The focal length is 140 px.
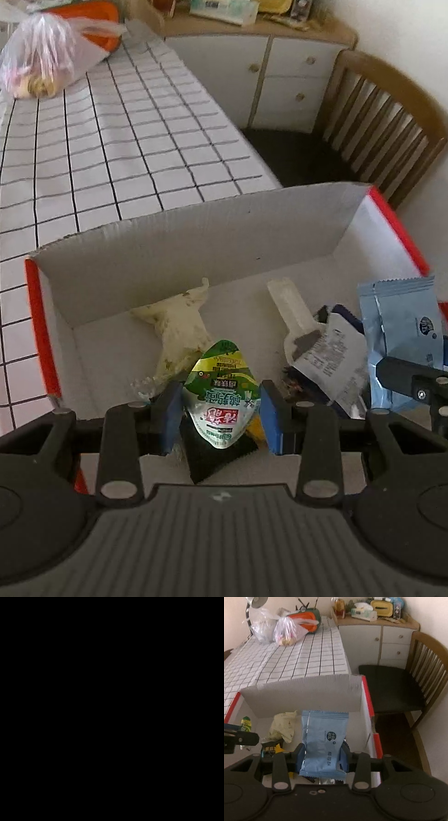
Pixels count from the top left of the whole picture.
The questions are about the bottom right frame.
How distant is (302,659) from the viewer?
50.3 centimetres

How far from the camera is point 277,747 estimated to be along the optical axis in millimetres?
242

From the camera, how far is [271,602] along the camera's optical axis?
763 millimetres

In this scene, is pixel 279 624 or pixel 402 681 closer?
pixel 279 624

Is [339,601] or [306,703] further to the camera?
[339,601]

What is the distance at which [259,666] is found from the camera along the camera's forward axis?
0.513m

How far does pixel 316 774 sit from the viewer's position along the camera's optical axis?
5.25 inches

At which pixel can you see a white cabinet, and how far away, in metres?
[378,633], 0.774 metres

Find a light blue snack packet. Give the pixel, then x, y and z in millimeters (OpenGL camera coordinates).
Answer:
(324, 736), at (-12, -29, -140)

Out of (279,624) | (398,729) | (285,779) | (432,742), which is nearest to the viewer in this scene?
(285,779)

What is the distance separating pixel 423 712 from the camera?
75.7 cm

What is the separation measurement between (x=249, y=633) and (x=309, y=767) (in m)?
1.295

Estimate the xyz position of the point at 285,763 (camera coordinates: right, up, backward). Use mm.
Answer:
(-30, -33, -74)

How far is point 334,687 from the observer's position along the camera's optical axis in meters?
0.268

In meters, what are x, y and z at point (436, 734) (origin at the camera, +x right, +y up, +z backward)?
(0.692, -0.164, -0.741)

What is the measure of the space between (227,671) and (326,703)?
0.639 m

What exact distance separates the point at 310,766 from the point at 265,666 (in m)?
0.500

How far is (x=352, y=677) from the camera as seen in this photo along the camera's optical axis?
25.0cm

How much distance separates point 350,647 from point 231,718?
83.4 centimetres

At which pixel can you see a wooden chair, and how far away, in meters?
(426,672), 0.747 meters
